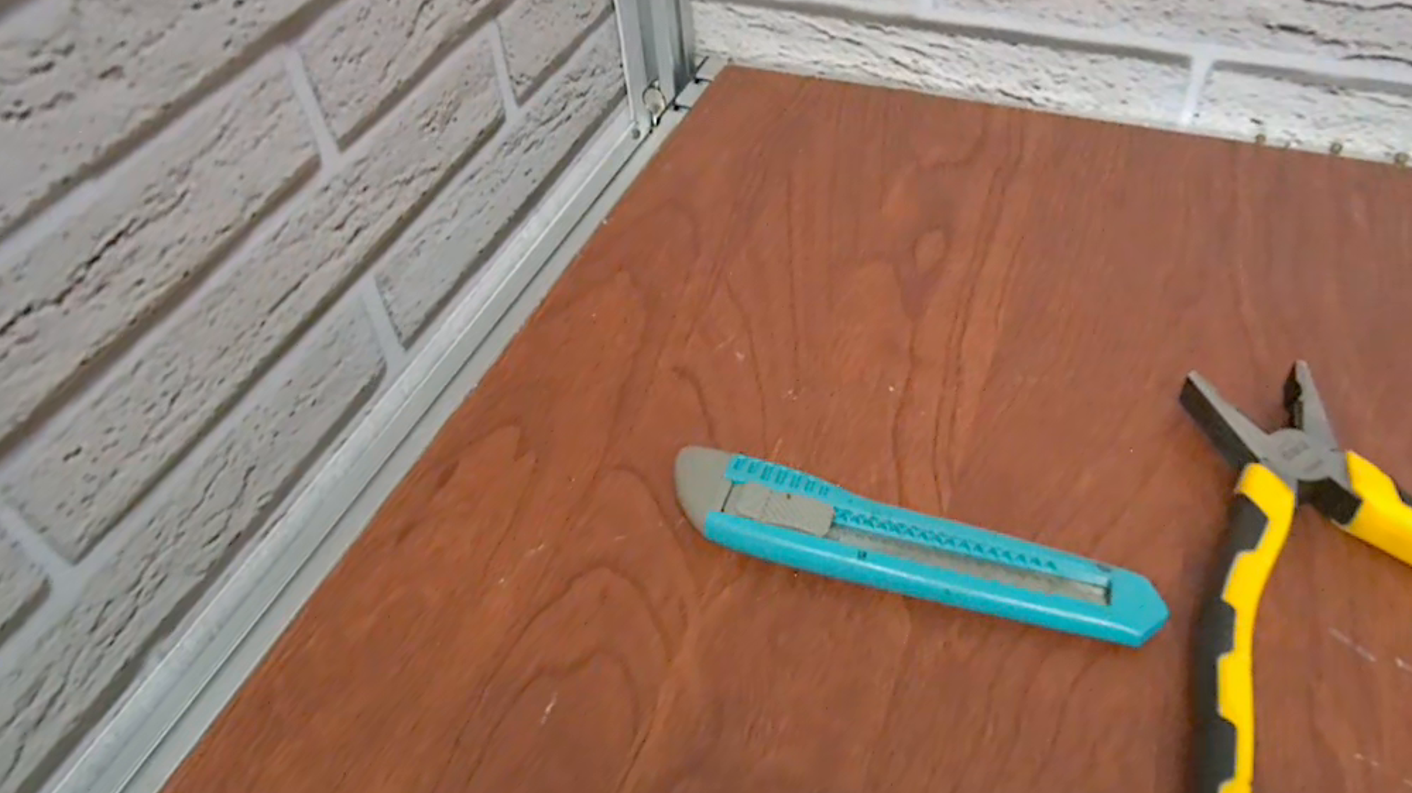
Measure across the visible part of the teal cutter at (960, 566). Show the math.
Actual size ≈ 15.7 cm
Opposite edges: (675, 485), (1162, 624)
Size in the image = √((1162 - 675)² + (624 - 485)²) = 506 px
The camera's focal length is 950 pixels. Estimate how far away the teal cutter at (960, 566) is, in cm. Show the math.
Depth = focal length · actual size / size in the image = 950 · 15.7 / 506 = 29.5 cm
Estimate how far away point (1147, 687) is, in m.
0.277
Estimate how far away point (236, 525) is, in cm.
35.6
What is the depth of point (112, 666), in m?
0.323
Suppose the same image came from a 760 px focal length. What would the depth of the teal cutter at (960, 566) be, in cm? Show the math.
Depth = focal length · actual size / size in the image = 760 · 15.7 / 506 = 23.6 cm
